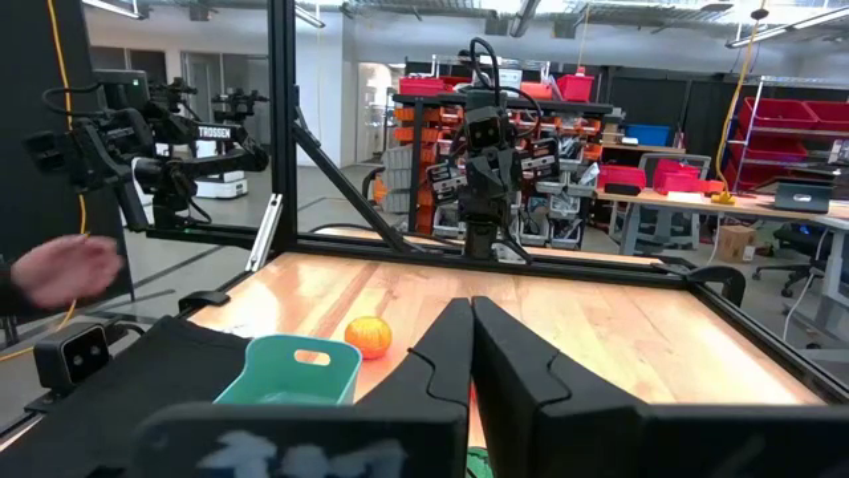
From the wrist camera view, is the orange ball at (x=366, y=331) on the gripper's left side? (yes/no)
yes
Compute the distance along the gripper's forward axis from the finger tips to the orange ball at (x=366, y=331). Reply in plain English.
Looking down the gripper's axis, the fingertips are behind the orange ball at (x=366, y=331) by 30.5 centimeters.
